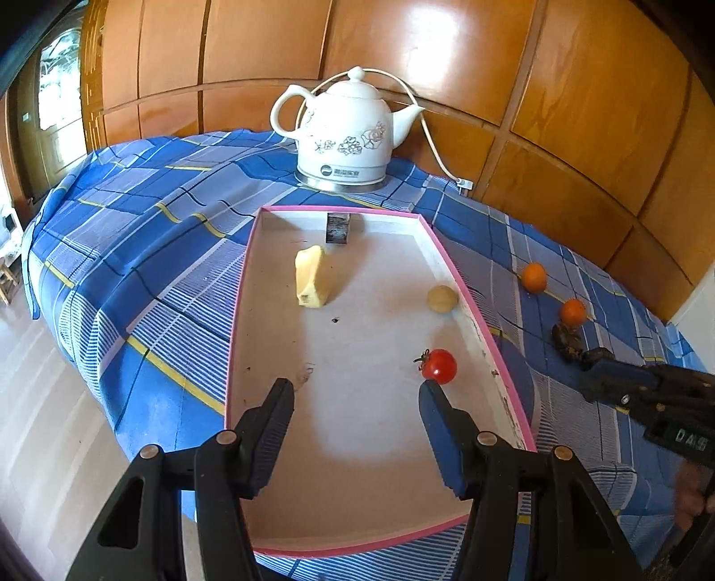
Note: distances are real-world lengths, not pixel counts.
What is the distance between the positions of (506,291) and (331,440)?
0.872ft

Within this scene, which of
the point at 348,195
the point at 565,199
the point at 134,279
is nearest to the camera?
the point at 134,279

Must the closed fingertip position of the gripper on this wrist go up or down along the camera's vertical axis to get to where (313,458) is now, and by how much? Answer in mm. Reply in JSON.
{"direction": "down", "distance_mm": 53}

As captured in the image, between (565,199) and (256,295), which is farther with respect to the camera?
(565,199)

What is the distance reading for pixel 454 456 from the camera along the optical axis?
0.233 feet

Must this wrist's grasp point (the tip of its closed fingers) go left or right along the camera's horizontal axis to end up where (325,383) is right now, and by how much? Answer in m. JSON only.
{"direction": "left", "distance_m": 0.020}

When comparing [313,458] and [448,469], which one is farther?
[313,458]

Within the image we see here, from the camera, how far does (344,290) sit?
0.798ft

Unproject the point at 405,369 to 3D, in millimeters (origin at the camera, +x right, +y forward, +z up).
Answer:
(37, 200, -43)

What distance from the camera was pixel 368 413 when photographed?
0.568ft

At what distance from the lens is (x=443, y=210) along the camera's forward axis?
0.390 metres

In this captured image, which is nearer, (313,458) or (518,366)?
(313,458)

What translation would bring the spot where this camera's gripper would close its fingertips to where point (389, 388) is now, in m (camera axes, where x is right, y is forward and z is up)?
(0.024, 0.057, -0.019)

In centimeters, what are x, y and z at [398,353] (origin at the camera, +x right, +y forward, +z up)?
(3.3, 20.8, -3.2)

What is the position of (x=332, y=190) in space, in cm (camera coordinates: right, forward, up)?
(-3.4, 38.2, 18.2)

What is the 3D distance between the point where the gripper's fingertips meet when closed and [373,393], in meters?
0.058

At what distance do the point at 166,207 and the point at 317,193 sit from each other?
216 millimetres

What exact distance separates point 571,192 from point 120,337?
0.731 metres

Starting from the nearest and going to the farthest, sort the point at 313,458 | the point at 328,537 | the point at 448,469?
the point at 448,469, the point at 328,537, the point at 313,458

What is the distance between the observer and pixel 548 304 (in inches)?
12.00

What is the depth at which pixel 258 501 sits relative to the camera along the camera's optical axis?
0.123 metres

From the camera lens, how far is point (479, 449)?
0.069 m

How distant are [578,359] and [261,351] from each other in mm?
340

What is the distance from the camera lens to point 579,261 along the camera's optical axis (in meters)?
0.423

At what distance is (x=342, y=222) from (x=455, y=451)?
0.239m

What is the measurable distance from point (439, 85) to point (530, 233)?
0.332 m

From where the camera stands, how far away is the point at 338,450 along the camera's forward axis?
0.504ft
